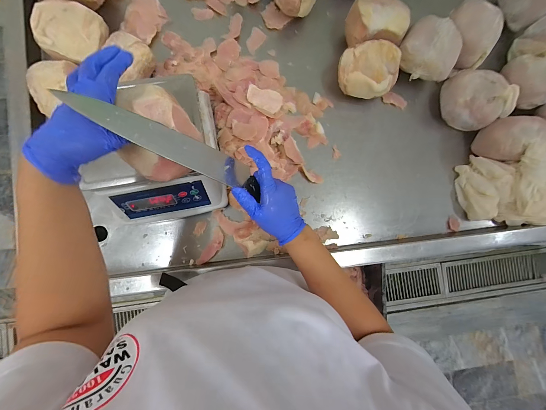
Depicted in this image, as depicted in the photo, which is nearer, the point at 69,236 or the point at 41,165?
the point at 41,165

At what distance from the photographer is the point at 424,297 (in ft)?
4.680

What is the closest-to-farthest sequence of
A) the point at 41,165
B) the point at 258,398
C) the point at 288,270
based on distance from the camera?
the point at 258,398, the point at 41,165, the point at 288,270

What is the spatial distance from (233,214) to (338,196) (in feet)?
0.817

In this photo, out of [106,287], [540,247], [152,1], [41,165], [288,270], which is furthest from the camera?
[540,247]

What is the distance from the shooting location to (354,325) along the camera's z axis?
347mm

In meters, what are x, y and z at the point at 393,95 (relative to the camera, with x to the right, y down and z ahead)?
(0.302, -0.275, 0.608)

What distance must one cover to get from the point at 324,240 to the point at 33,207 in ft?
1.574

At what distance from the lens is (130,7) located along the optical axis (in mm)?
560

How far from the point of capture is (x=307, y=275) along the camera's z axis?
38.9 cm

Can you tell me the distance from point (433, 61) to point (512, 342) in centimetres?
172.6

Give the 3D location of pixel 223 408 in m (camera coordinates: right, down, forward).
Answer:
(-0.034, 0.140, 0.167)

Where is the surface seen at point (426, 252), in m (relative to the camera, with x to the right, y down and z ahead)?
(0.334, 0.103, 0.526)

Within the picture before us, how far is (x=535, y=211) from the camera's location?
1.801 feet

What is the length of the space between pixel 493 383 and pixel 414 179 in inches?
60.57

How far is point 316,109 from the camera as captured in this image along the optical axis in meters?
0.585

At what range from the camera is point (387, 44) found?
0.519m

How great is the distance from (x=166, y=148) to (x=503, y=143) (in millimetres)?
700

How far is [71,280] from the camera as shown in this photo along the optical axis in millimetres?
292

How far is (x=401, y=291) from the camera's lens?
145.9 cm

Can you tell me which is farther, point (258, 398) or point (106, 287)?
point (106, 287)

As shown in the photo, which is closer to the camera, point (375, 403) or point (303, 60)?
point (375, 403)

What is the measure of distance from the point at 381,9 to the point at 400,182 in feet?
1.202
